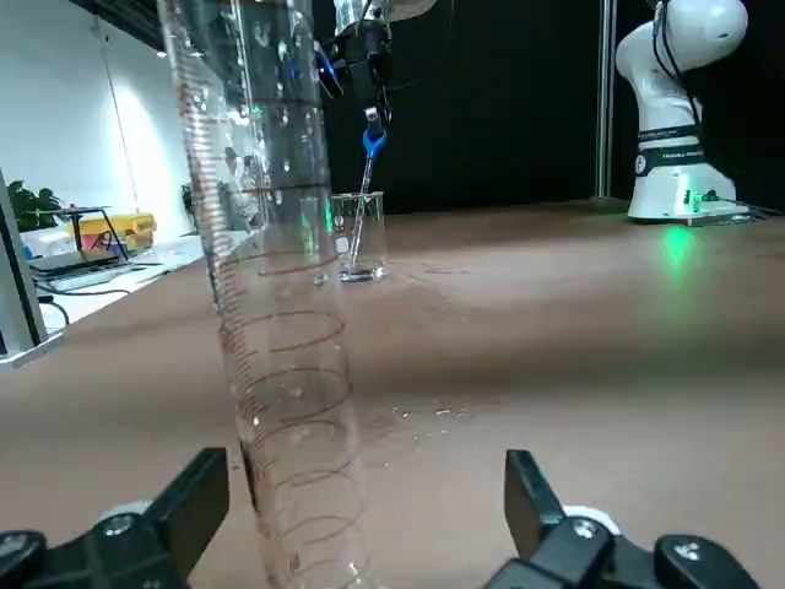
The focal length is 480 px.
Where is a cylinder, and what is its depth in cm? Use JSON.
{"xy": [241, 54], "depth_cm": 9.9}
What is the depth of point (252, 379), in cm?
11.5
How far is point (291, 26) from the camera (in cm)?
10.3
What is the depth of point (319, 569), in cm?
13.0
